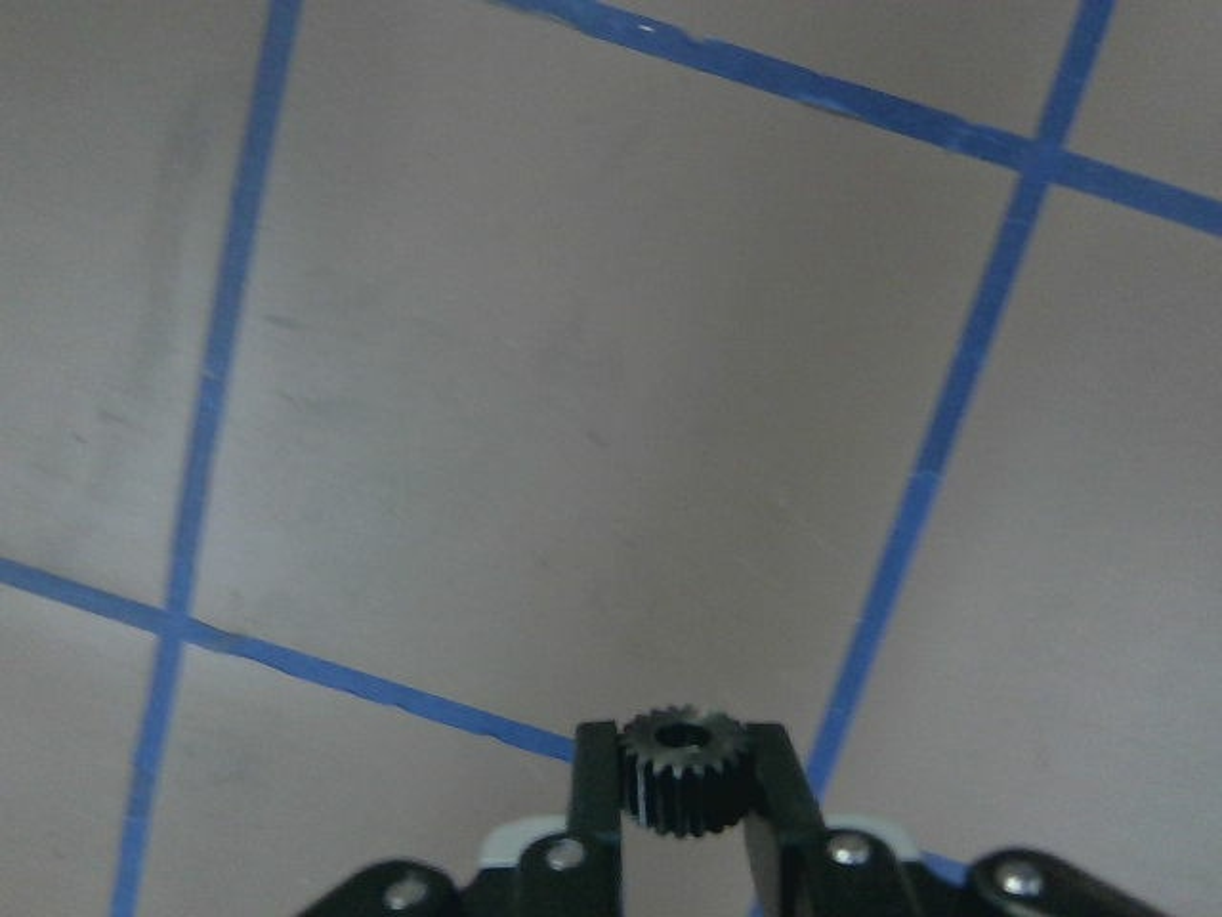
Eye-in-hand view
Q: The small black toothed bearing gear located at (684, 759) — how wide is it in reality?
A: Roughly 0.020 m.
